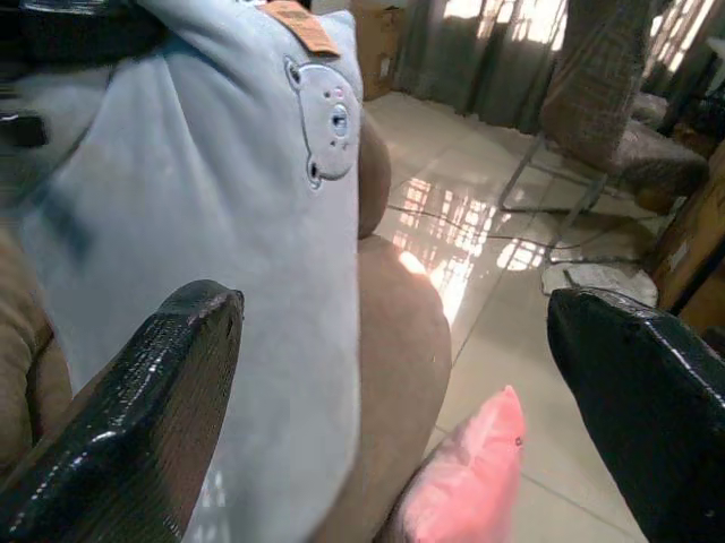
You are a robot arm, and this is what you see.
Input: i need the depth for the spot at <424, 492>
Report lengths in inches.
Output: 19.8 inches
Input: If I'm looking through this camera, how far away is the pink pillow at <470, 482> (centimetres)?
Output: 51.5 centimetres
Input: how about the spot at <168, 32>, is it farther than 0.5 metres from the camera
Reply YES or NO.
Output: NO
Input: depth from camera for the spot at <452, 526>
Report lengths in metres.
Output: 0.475 metres
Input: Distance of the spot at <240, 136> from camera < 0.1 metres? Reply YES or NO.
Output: NO
